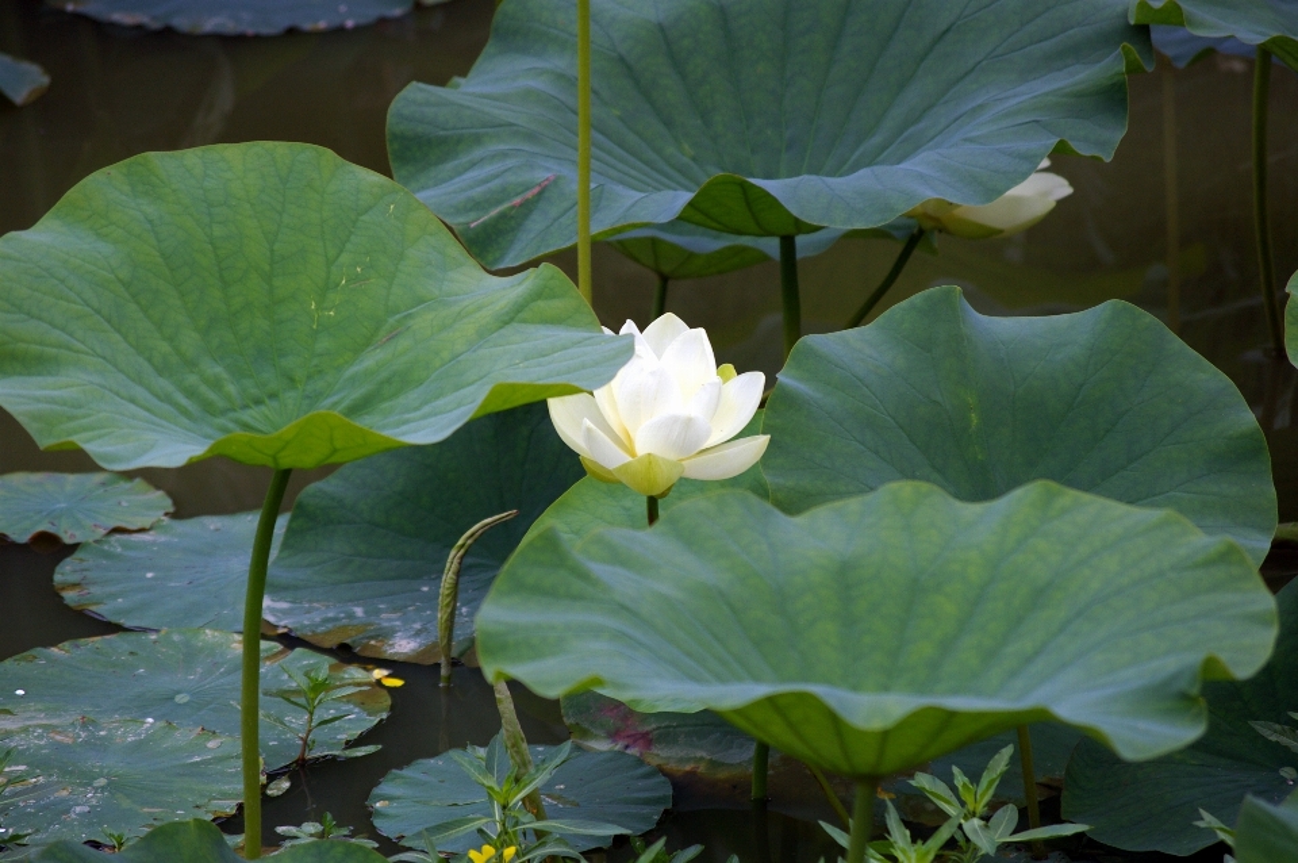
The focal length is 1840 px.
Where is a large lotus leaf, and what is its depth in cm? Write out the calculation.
Location: (888, 618)
Endpoints: (477, 618), (1272, 624)
Span in pixels = √((1272 - 477)² + (624 - 618)²) = 795 px
Physical span ≈ 49.1 cm
Depth = focal length × physical span / span in pixels = 1840 × 49.1 / 795 = 113.6 cm
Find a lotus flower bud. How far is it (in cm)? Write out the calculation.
Location: (664, 414)
Endpoints: (559, 433), (761, 390)
Span in pixels = √((761 - 559)² + (433 - 390)²) = 207 px
Physical span ≈ 15.5 cm
Depth = focal length × physical span / span in pixels = 1840 × 15.5 / 207 = 137.8 cm
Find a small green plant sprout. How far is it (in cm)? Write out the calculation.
Location: (311, 705)
Endpoints: (302, 671), (338, 756)
Span in pixels = √((338 - 302)² + (756 - 671)²) = 92 px
Physical span ≈ 7.9 cm
Depth = focal length × physical span / span in pixels = 1840 × 7.9 / 92 = 158.0 cm
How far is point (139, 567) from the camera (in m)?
1.951
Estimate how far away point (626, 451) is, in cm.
138.8
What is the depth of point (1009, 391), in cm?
144.7
